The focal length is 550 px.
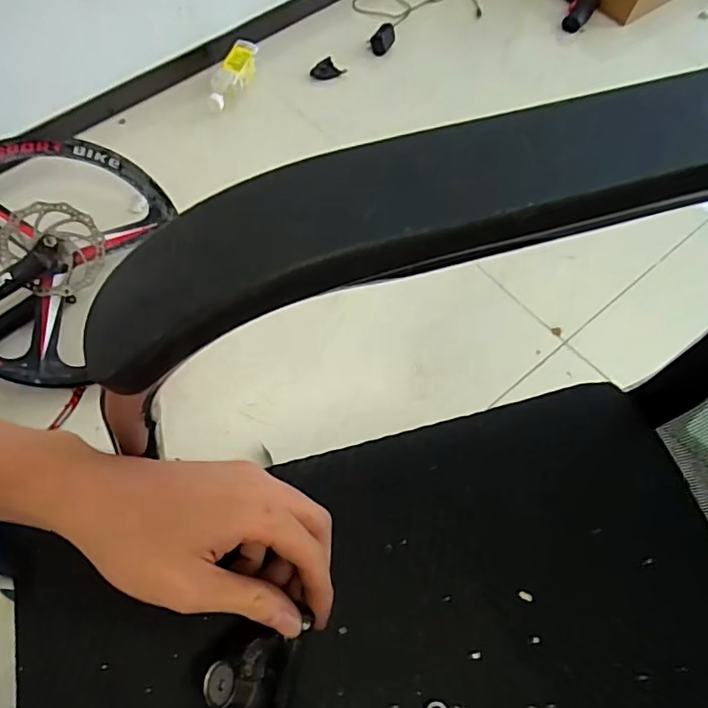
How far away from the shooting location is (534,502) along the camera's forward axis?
13.88 inches

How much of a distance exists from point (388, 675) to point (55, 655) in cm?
18.9

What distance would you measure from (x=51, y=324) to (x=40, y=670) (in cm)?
65.3

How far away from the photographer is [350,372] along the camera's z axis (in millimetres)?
881

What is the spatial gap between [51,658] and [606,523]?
13.57 inches

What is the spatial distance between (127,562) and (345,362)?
66.2 cm

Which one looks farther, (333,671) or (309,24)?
(309,24)

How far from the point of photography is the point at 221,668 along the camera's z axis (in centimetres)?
25.4

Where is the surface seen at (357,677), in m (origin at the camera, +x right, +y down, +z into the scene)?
(0.002, 0.183, 0.289)

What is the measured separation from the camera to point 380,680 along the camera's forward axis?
0.290m

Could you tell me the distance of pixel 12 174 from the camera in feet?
3.308

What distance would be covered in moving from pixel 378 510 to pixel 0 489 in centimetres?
20.9

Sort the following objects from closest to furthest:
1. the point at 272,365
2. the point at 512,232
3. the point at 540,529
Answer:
the point at 512,232, the point at 540,529, the point at 272,365

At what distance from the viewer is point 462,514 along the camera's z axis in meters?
0.342

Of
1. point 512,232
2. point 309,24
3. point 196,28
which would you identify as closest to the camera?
point 512,232

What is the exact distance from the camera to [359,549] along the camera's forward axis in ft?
1.052

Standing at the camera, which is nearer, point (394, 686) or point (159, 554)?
point (159, 554)

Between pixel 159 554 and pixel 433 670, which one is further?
pixel 433 670

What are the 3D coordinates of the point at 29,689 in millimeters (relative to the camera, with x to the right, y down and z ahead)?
(-178, 184, 263)

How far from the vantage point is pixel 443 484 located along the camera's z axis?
350mm

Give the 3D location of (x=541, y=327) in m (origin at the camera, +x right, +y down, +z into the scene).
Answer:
(0.320, -0.037, 0.997)

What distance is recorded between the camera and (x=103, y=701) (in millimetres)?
260

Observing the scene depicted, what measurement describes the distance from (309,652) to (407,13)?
1.457 metres
